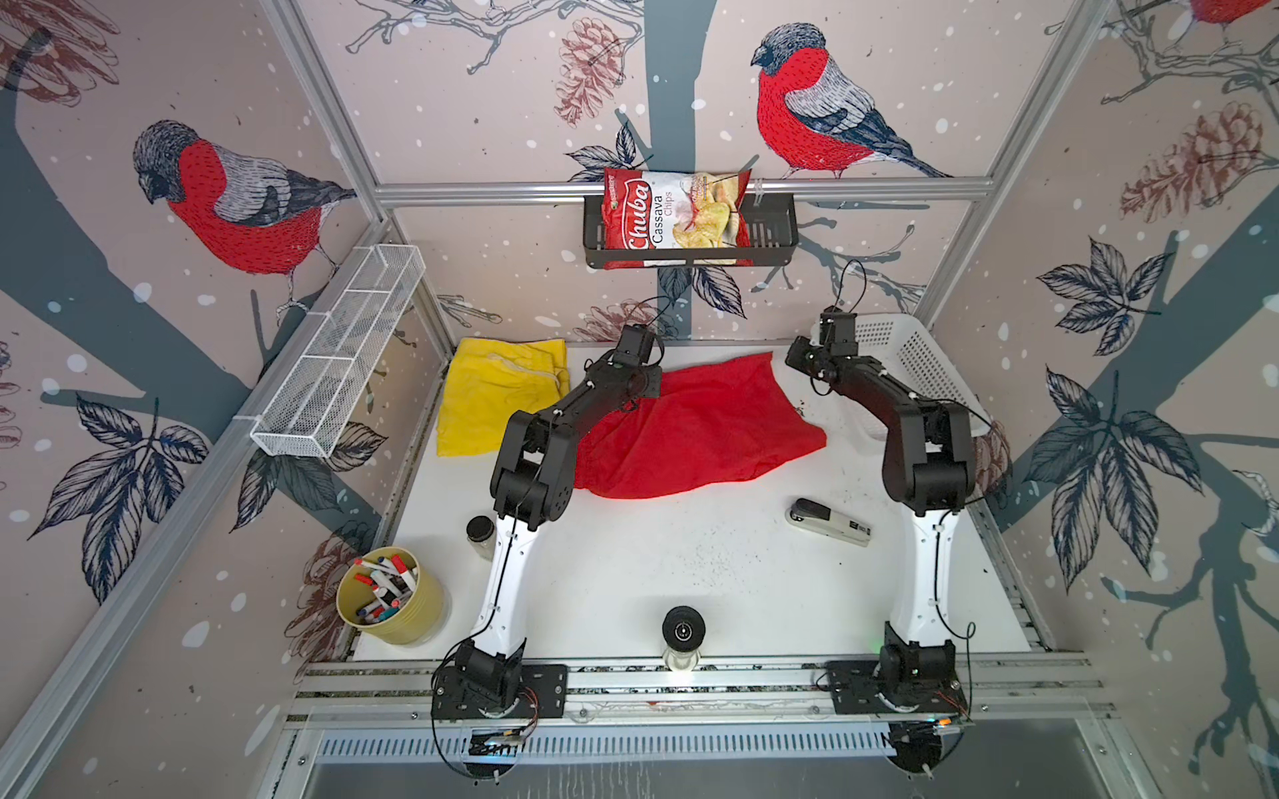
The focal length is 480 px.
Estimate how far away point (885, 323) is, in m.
1.170
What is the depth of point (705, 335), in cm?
127.7
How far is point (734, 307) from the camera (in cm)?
123.4
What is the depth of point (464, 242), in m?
1.076
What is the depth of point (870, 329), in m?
1.174
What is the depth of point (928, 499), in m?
0.628
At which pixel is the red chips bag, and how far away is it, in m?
(641, 208), 0.903 m
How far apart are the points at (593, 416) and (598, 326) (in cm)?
57.5
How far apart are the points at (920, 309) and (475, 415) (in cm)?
110.3
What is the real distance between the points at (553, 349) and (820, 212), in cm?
68.7
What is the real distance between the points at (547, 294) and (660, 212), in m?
0.406
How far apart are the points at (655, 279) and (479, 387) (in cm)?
48.0
